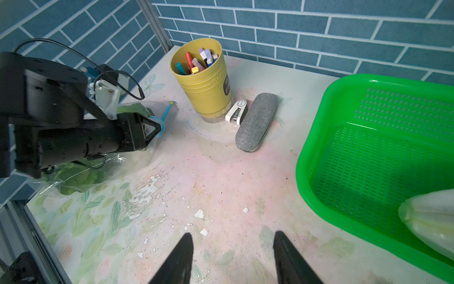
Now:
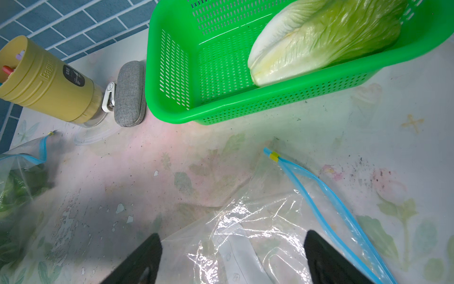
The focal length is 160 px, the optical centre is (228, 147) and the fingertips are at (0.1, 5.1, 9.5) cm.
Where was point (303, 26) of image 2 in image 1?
out of view
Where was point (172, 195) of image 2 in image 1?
[253, 245]
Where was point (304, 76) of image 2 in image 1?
out of view
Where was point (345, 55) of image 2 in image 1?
out of view
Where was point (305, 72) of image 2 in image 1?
out of view
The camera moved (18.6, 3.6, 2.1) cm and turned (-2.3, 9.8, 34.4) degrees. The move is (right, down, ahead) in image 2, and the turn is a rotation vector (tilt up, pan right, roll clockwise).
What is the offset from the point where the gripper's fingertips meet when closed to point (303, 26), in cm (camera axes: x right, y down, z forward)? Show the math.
In image 1: out of view, so can't triangulate
Estimated depth ≈ 19.6 cm
Right of the camera ≈ 9.1 cm
Down from the camera ≈ -13.9 cm
From the fingertips = (right, down, depth) - fingertips = (9.1, -13.9, 19.6) - (0.1, 5.1, 9.5) = (9.0, -19.0, 10.1) cm
If I closed now, would that point be between the fingertips? no
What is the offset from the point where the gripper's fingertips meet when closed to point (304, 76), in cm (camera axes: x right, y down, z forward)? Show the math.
In image 1: out of view, so can't triangulate
Estimated depth ≈ 18.3 cm
Right of the camera ≈ 8.7 cm
Down from the camera ≈ -7.6 cm
From the fingertips = (right, down, depth) - fingertips = (8.7, -7.6, 18.3) - (0.1, 5.1, 9.5) = (8.6, -12.7, 8.8) cm
If I closed now, would that point be between the fingertips? no
